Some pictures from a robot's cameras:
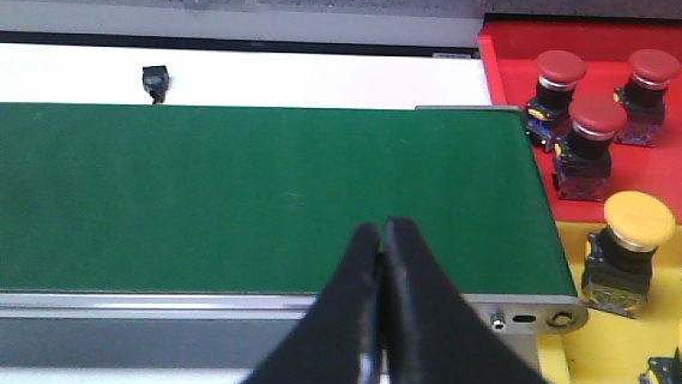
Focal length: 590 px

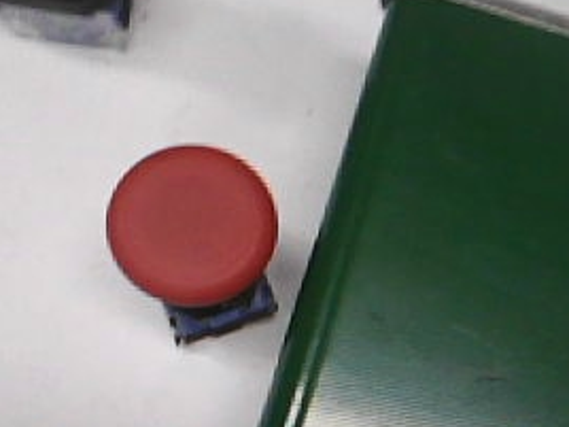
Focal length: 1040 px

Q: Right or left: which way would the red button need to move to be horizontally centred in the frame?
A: Right
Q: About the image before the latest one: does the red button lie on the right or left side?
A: Right
